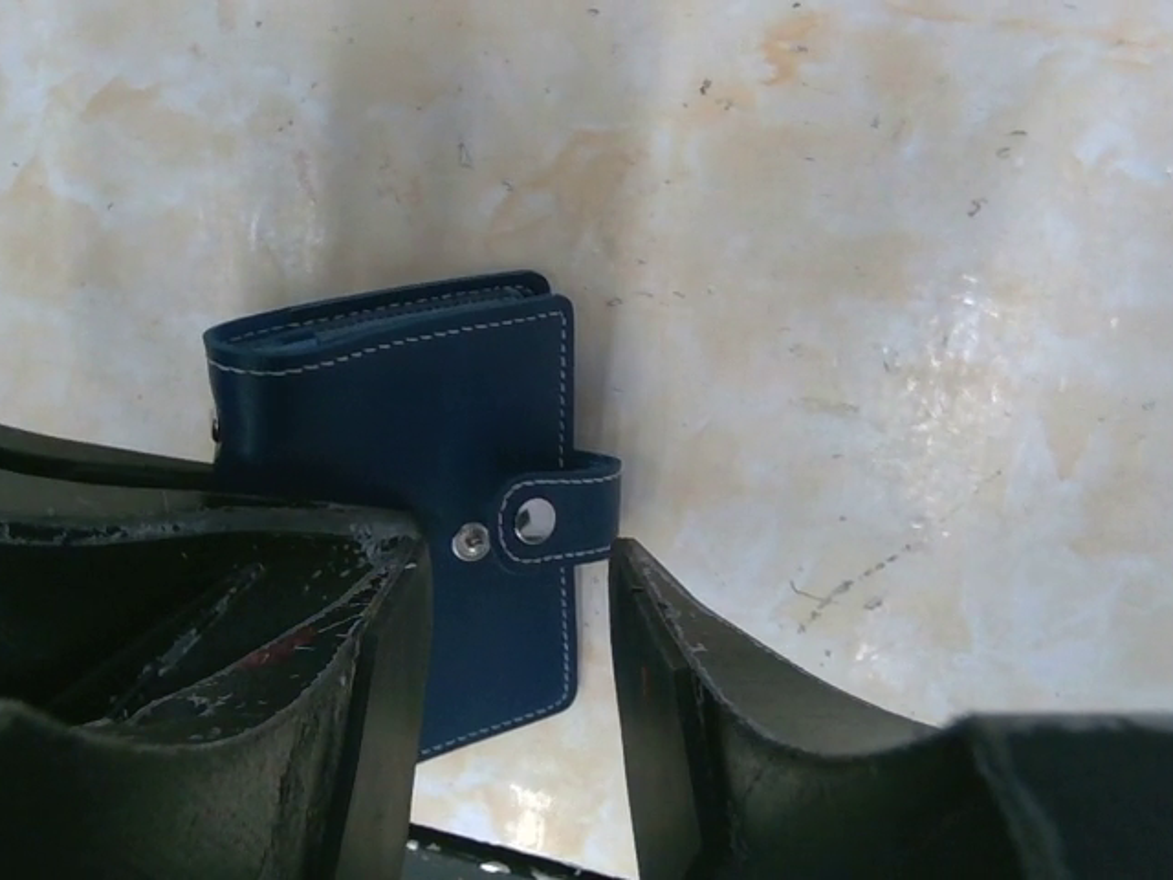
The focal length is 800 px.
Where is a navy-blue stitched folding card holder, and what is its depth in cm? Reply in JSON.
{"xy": [393, 393], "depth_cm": 14.8}
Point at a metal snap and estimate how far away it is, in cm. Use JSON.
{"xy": [537, 514], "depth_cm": 17.0}
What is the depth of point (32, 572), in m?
0.109
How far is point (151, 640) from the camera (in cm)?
12.7
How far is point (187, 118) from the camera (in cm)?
18.8
